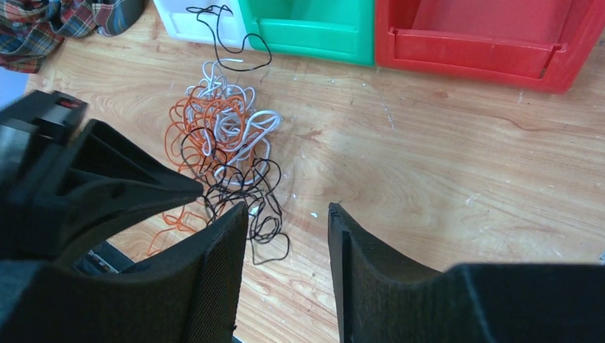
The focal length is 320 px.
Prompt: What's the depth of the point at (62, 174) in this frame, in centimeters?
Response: I'd say 12.6 centimeters.

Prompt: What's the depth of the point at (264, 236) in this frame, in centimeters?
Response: I'd say 29.7 centimeters.

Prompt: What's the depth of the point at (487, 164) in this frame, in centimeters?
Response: I'd say 22.1 centimeters.

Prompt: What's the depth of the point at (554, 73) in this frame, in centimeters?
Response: I'd say 17.8 centimeters.

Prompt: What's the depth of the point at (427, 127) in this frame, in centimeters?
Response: I'd say 24.3 centimeters.

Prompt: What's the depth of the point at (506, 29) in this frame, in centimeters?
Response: I'd say 22.4 centimeters.

